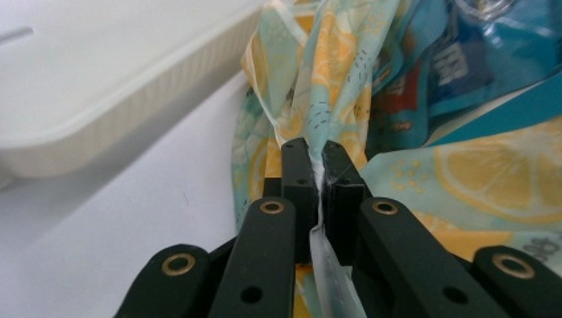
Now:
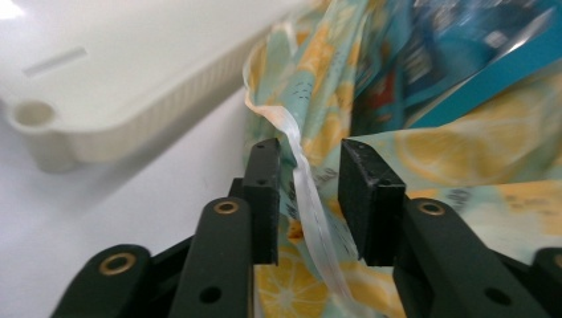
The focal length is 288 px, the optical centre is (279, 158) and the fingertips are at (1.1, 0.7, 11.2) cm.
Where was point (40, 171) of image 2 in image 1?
out of view
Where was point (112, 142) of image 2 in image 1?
[61, 155]
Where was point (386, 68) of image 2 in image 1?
[409, 64]
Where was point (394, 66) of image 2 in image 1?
[419, 63]
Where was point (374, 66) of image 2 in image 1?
[395, 62]
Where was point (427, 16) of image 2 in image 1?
[467, 2]
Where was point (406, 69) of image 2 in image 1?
[435, 67]
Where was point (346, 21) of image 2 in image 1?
[364, 3]
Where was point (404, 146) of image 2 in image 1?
[447, 167]
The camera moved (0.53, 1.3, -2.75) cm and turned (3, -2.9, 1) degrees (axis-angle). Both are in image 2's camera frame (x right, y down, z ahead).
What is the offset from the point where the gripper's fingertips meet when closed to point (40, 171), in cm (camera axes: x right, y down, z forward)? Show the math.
Same point in image 1: out of view, so can't triangulate
Depth ≈ 13.6 cm
Right of the camera = (x - centre x) · depth / focal length = (40 - 279) · 13.6 / 288 = -11.3 cm
Down from the camera = (y - centre y) · depth / focal length = (171 - 158) · 13.6 / 288 = 0.6 cm
Offset = (right, down, depth) - fingertips = (-11.3, 0.6, 13.6) - (1.1, 0.7, 11.2) = (-12.4, -0.1, 2.4) cm
Would the fingertips close on that exact spot? no
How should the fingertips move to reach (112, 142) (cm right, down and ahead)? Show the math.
Same point in image 1: (61, 155)
Lens distortion: small
With the camera's turn undone = (61, 155) rotated by (-3, 2.9, -1) degrees = (83, 173)
Disparity in y = 173 - 142 = 31 px
Pixels from centre = 173 - 158 = 15 px
Depth = (focal length · move down - pixels from centre · move ahead) / disparity = (288 · 1.3 - 15 · (-2.75)) / 31 = (374.4 - (-41.25)) / 31 = 415.65 / 31 = 13.4 cm
Right of the camera = (x - centre x) · depth / focal length = (112 - 279) · 13.4 / 288 = -7.8 cm
Down from the camera = (y - centre y) · depth / focal length = (142 - 158) · 13.4 / 288 = -0.7 cm
Offset = (right, down, depth) - fingertips = (-7.8, -0.7, 13.4) - (1.1, 0.7, 11.2) = (-8.9, -1.4, 2.2) cm
Would the fingertips close on that exact spot? no
